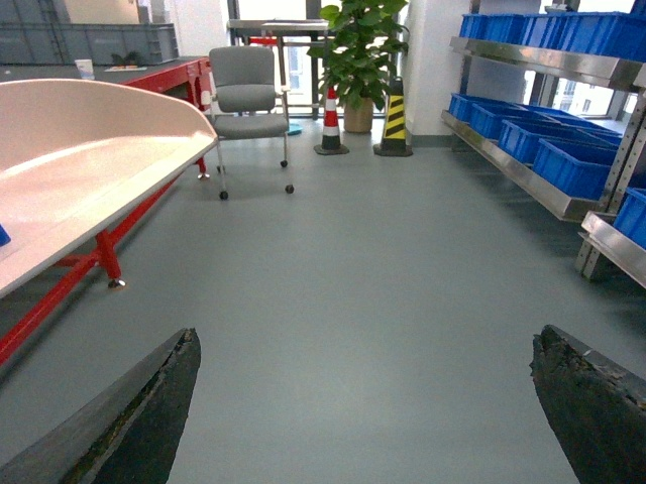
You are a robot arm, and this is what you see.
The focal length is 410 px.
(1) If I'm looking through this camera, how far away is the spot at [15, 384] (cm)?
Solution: 135.9 cm
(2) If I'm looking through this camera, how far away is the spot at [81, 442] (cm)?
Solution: 6.5 cm
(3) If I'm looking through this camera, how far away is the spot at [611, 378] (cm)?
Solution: 7.8 cm
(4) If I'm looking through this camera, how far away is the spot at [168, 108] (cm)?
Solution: 36.8 cm
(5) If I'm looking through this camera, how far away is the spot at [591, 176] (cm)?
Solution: 177.8 cm
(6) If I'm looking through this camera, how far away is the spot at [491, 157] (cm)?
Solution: 250.5 cm
